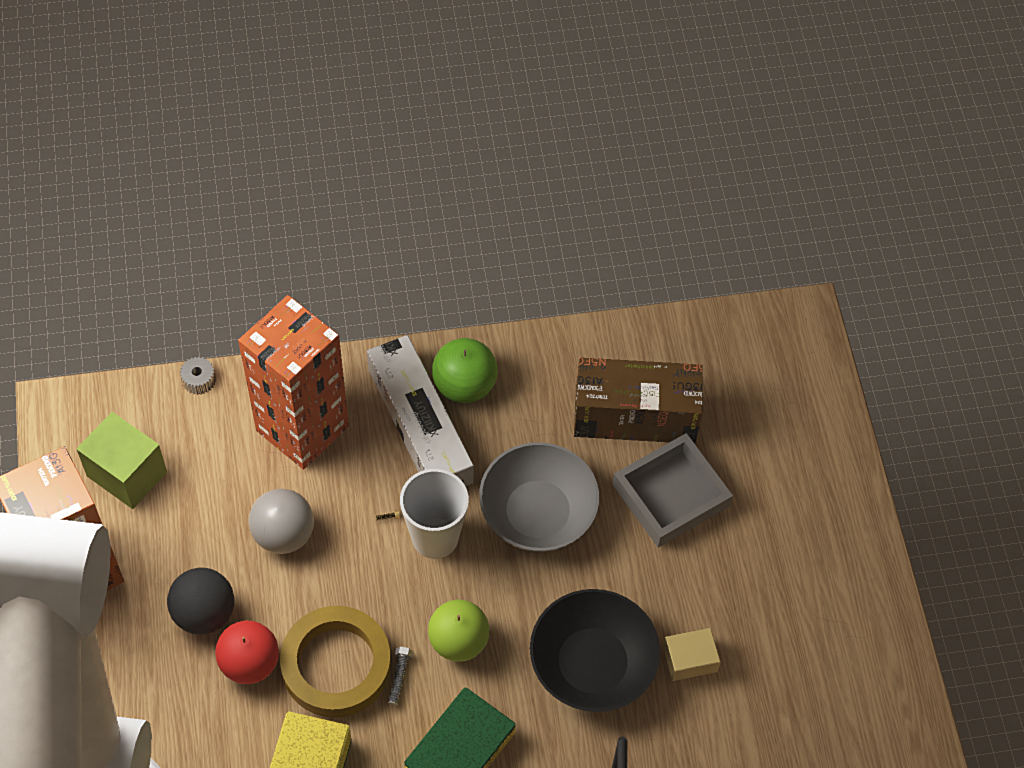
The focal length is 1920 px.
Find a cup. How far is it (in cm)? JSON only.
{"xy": [434, 509], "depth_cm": 198.6}
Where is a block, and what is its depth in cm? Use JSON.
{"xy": [691, 654], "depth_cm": 190.6}
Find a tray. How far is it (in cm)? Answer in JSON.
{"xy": [672, 490], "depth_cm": 202.2}
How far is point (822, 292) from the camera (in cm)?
215.1
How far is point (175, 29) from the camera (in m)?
3.074
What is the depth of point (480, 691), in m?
1.912
